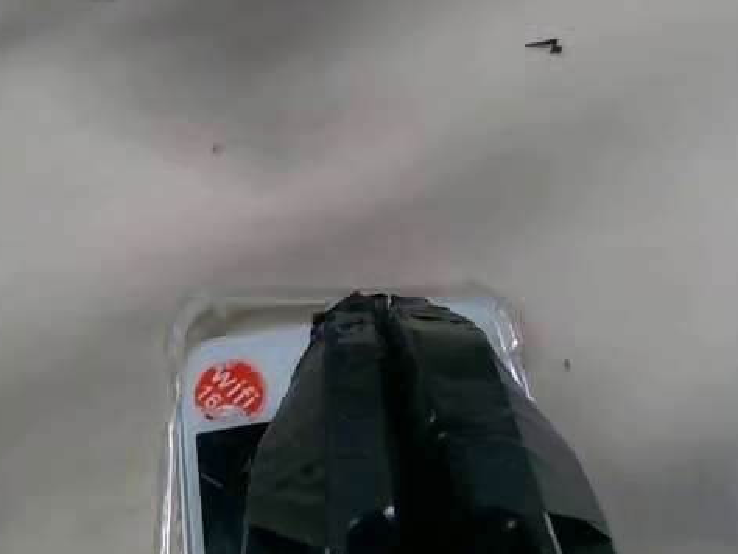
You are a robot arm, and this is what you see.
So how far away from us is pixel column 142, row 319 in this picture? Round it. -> About 11 cm from the camera.
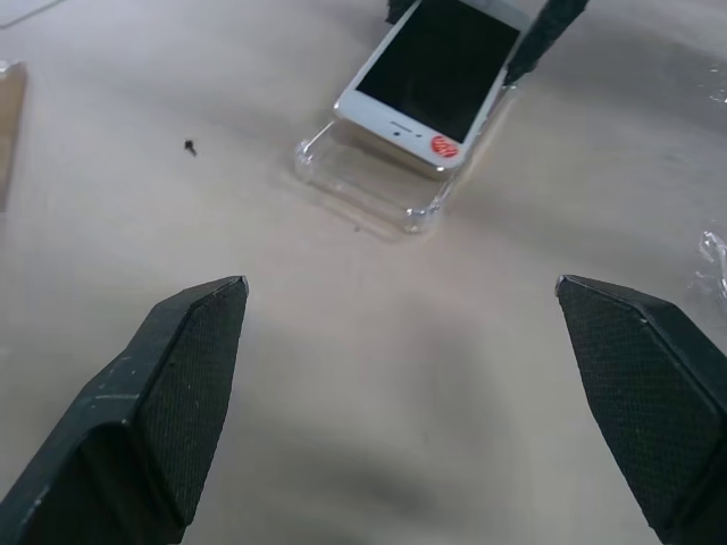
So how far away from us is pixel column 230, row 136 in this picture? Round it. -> About 18 cm from the camera.
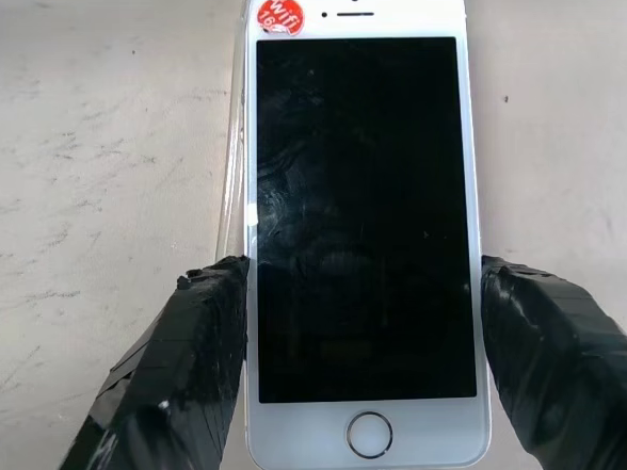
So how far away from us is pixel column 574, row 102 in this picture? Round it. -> About 12 cm from the camera.
